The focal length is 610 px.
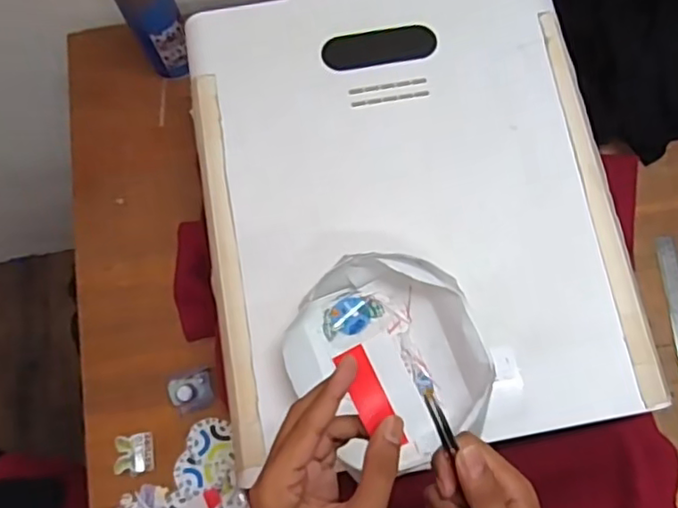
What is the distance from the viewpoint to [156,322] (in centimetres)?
74.9

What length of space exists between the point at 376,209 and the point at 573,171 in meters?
0.202

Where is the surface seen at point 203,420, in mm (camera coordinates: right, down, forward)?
(-152, 193, 712)

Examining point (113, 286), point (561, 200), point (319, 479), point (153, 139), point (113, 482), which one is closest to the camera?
point (319, 479)

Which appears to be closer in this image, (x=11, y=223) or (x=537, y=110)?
(x=537, y=110)

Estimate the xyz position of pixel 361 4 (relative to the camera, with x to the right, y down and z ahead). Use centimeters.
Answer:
(2.8, -26.9, 68.9)

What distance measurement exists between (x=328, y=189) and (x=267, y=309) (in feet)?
0.454

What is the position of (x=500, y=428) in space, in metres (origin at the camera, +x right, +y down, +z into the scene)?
(0.147, 0.158, 0.532)

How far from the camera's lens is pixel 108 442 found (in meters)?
0.707

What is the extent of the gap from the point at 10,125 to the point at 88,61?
0.820 metres

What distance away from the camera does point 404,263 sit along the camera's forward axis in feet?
1.784

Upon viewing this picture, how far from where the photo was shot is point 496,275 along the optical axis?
0.594m

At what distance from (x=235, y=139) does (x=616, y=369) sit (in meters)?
0.437

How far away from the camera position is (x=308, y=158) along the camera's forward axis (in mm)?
640

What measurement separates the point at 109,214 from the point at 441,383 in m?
0.493

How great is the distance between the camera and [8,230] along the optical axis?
1.643 m

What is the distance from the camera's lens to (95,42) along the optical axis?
0.922 m

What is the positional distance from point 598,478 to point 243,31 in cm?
60.0

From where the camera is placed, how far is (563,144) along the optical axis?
0.617 meters

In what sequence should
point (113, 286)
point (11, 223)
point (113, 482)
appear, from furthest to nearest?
point (11, 223), point (113, 286), point (113, 482)

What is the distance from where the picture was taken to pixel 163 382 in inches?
28.49

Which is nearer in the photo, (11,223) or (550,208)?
(550,208)
